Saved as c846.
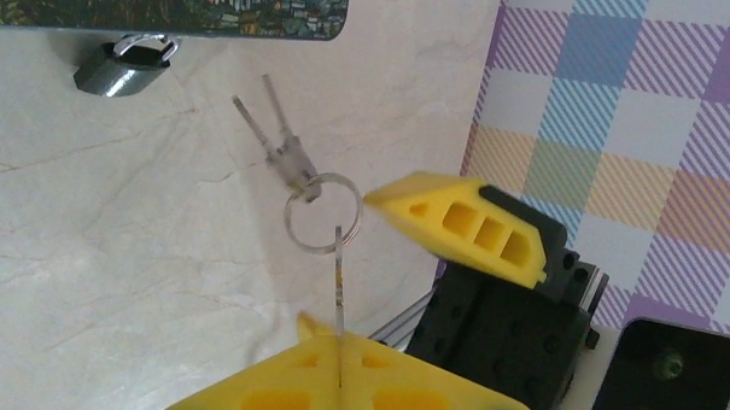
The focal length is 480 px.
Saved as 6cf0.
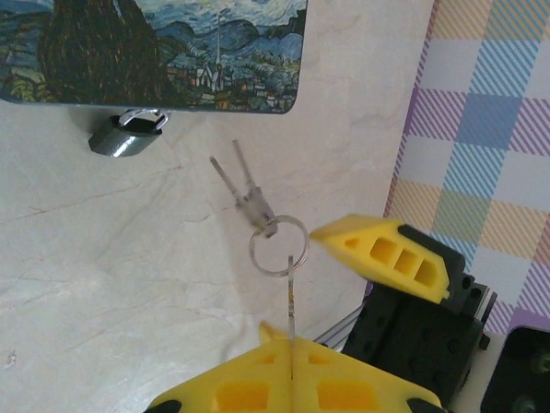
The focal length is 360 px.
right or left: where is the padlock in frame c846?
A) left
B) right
A) left
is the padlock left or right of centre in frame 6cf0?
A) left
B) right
A) left
